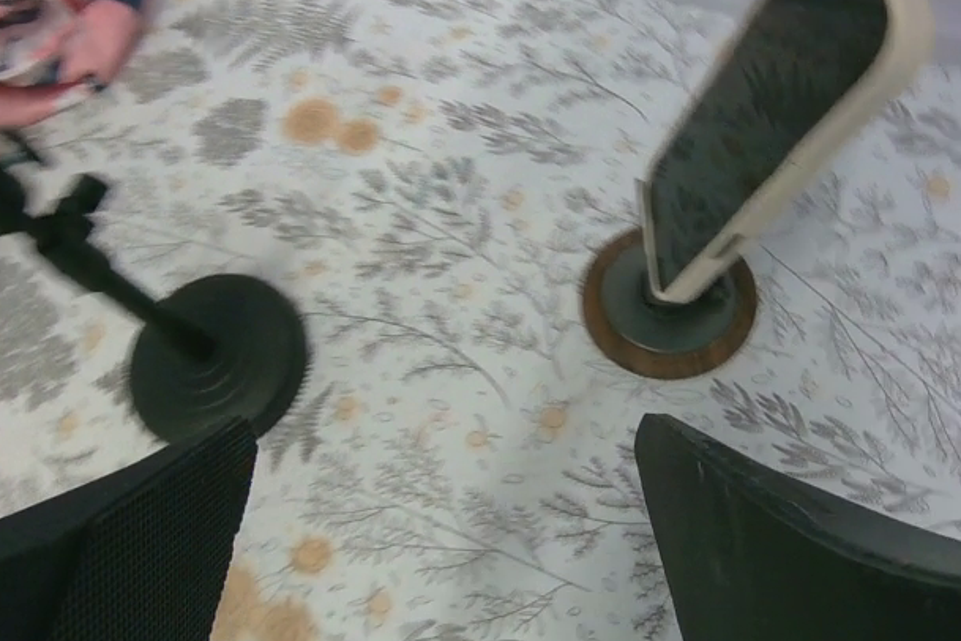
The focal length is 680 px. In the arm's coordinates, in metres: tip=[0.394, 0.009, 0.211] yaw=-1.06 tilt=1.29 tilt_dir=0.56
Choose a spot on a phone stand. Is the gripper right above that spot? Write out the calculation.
Phone stand: at (668, 340)
Going straight down, the gripper lands at: (529, 548)
Error right in the picture ≈ 0.080 m
Error up in the picture ≈ 0.103 m
Picture right, in the arm's axes = (cos(yaw), sin(yaw)) = (cos(-1.06), sin(-1.06)) = (0.489, -0.872)
Picture up, in the arm's axes = (-sin(yaw), cos(yaw)) = (0.872, 0.489)
Move = error right × picture right + error up × picture up = 0.080 × (0.489, -0.872) + 0.103 × (0.872, 0.489) = (0.129, -0.019) m
Target = tip + move = (0.394, 0.009) + (0.129, -0.019) = (0.523, -0.010) m
Length of the move = √(0.129² + (-0.019)²) = 0.130 m
Lined up (within 0.02 m)? 0.130 ≥ 0.02, so no
